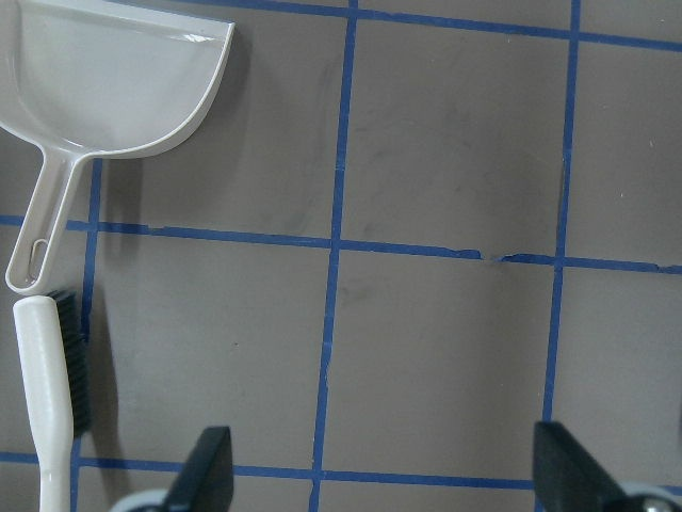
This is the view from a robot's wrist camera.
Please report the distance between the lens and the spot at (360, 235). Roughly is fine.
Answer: 0.51 m
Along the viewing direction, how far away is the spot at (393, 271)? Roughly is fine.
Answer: 0.51 m
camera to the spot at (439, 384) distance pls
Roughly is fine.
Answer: 0.51 m
